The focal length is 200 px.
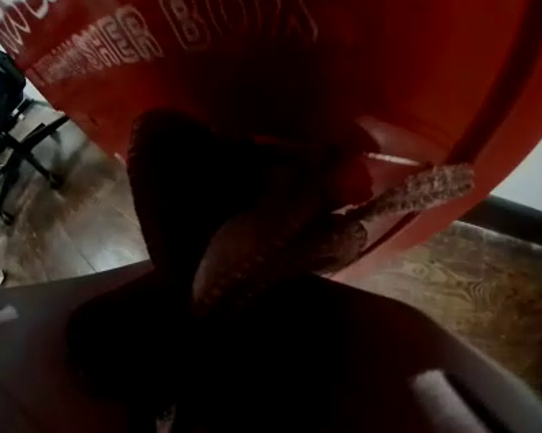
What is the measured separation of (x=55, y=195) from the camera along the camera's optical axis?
1.552 feet

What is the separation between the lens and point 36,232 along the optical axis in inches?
16.71

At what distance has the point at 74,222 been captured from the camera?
435mm

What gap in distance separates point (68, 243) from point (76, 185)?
206mm

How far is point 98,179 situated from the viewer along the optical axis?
48.4 centimetres

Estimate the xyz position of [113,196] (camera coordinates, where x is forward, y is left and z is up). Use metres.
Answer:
(0.458, 0.425, 0.035)

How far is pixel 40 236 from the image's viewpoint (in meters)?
0.420

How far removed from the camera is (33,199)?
47.5cm

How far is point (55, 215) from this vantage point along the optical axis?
0.445 metres

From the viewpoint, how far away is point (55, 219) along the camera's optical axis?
0.439 meters

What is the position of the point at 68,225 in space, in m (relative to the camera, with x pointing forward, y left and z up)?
(0.433, 0.582, -0.066)

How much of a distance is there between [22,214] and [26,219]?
0.064m

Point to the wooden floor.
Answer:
(511,315)
